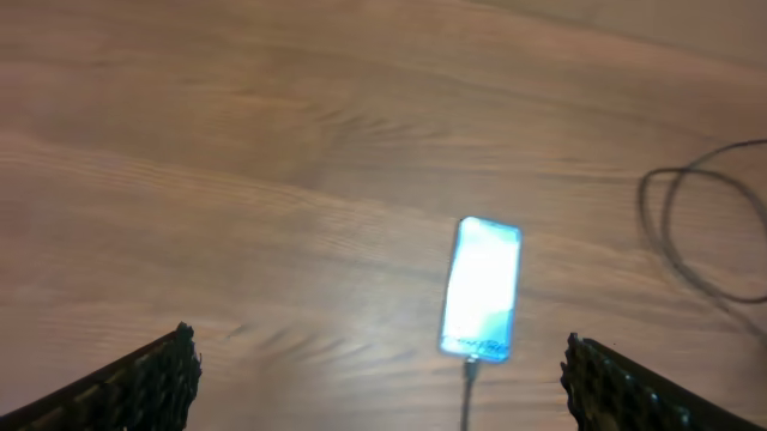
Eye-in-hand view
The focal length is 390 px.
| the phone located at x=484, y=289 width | 80 mm. |
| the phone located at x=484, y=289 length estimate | 160 mm. |
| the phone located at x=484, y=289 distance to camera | 448 mm. |
